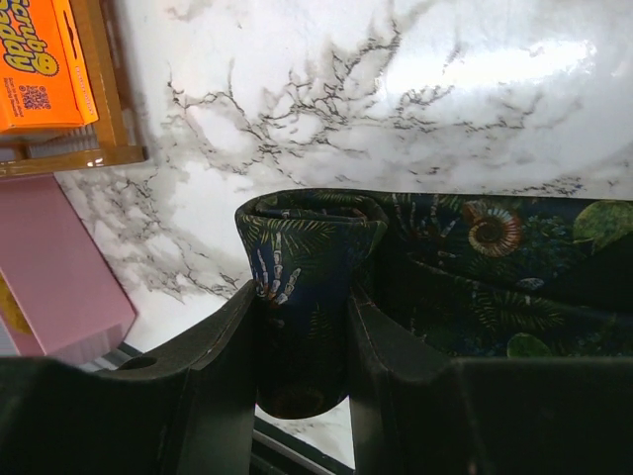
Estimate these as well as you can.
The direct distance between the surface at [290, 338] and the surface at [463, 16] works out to 12.1 centimetres.
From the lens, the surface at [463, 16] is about 13.0 centimetres away.
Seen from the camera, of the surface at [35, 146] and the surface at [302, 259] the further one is the surface at [35, 146].
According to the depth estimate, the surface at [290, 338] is 11.7 centimetres from the camera.
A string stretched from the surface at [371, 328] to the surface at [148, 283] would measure 26.2 centimetres.
